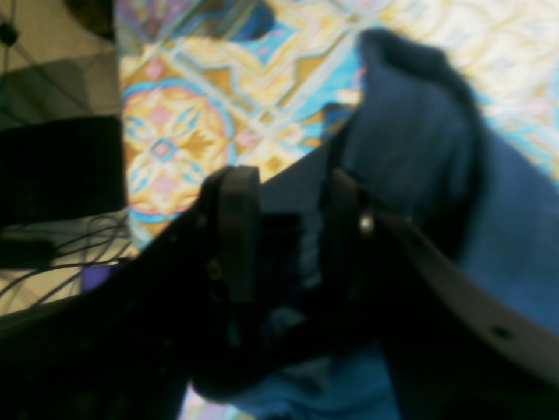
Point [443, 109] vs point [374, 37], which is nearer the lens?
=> point [443, 109]
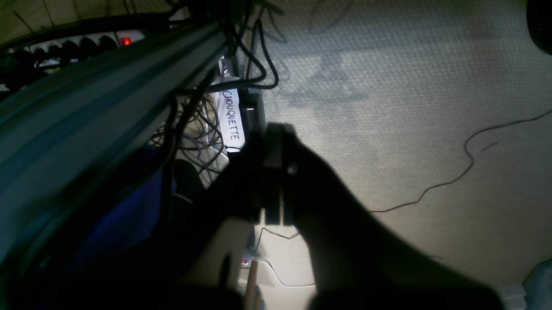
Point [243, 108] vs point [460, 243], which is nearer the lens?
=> point [243, 108]
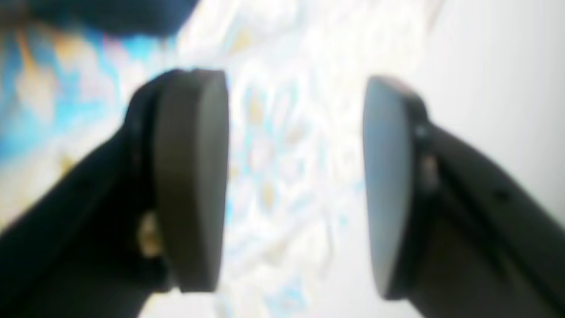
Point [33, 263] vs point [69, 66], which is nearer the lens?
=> point [33, 263]
